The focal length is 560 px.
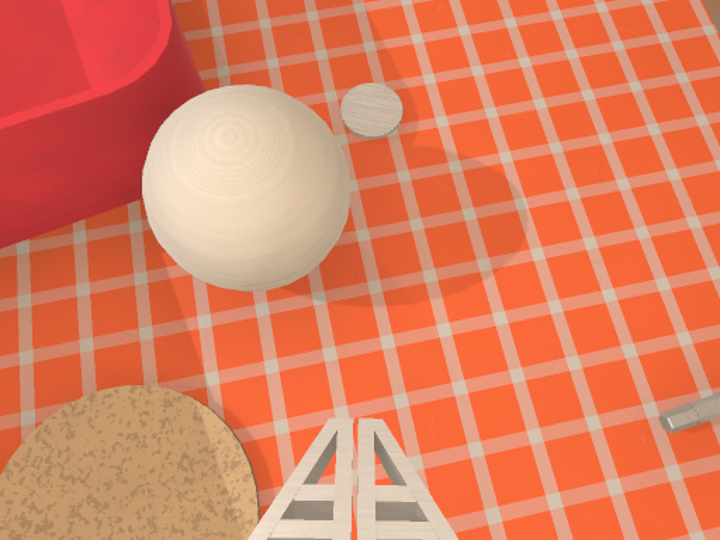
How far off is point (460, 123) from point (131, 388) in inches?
6.42

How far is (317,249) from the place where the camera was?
0.564ft

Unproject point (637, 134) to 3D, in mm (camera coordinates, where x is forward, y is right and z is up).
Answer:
(231, 115, 56)

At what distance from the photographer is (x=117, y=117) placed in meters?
0.174

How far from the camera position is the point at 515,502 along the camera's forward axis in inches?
7.37

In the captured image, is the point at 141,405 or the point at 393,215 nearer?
the point at 141,405

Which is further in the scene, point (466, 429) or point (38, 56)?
point (38, 56)

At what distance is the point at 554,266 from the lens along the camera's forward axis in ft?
0.699

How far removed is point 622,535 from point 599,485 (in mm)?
16

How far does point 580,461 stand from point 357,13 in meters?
0.204

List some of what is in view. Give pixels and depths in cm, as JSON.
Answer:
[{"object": "ball", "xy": [246, 187], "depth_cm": 15.2}, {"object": "coin", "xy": [371, 110], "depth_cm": 23.1}, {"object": "coaster", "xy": [130, 473], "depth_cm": 18.5}]

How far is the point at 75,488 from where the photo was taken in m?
0.183

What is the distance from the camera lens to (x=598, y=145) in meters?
0.230

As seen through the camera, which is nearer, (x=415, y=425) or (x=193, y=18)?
(x=415, y=425)

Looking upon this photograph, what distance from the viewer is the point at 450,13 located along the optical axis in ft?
0.819

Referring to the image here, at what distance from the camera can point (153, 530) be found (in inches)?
7.08

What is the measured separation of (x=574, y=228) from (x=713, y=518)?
11.0cm

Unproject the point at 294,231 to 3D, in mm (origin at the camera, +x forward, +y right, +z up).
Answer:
(161, -19, 11)
